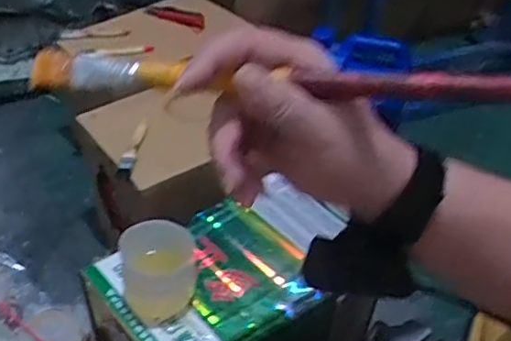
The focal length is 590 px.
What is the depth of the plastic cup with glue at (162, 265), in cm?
74.6
